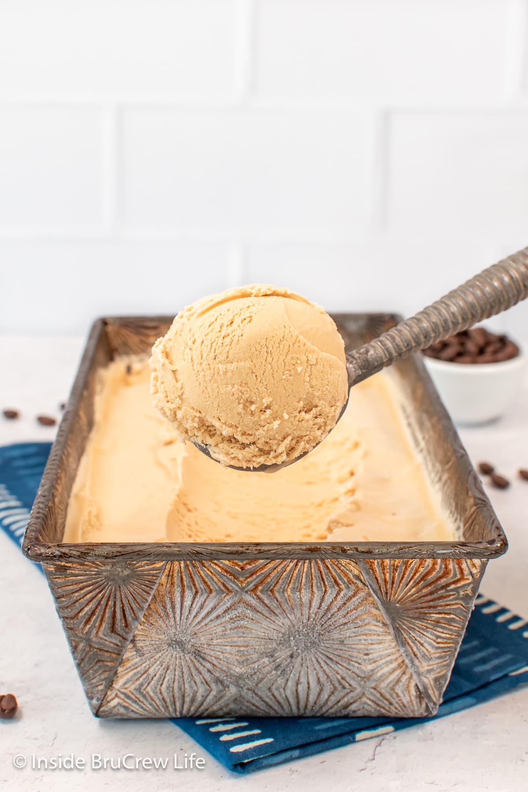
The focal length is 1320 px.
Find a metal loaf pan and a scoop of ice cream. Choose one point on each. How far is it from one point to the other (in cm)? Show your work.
Metal loaf pan: pixel (264, 588), depth ≈ 33.8 cm
Scoop of ice cream: pixel (252, 375), depth ≈ 36.1 cm
Difference across the image ≈ 5.5 cm
Depth difference = 36.1 − 33.8 = 2.3 cm
Distance = √(difference across the image² + depth difference²) = √(5.5² + 2.3²) = 6.0 cm
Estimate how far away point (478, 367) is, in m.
0.53
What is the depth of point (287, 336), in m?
0.36
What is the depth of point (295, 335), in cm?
36.6
